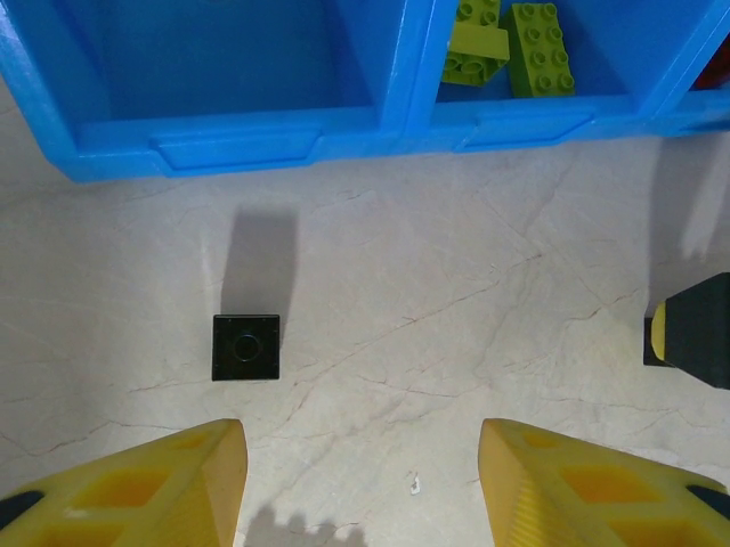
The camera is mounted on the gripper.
(1) Using only one horizontal arrow key, which one, right or left, walks a crosshair from the lime green lego at (x=538, y=67) onto the black cube at (x=244, y=339)?
Solution: left
(2) To stack the lime green lego at (x=538, y=67) on top of the black cube at (x=244, y=339), which way across the picture must the lime green lego at (x=538, y=67) be moved, right or left?
Solution: left
(3) Suppose the image is rotated 180 degrees. Which of the black cube at (x=244, y=339) or the lime green lego at (x=538, y=67) would end up nearer the top edge?
Solution: the black cube
(4) Reading the image line by line, starting at the top like a page of text, which of the lime green lego at (x=538, y=67) or the black cube at (x=244, y=339) comes earlier?
Solution: the lime green lego
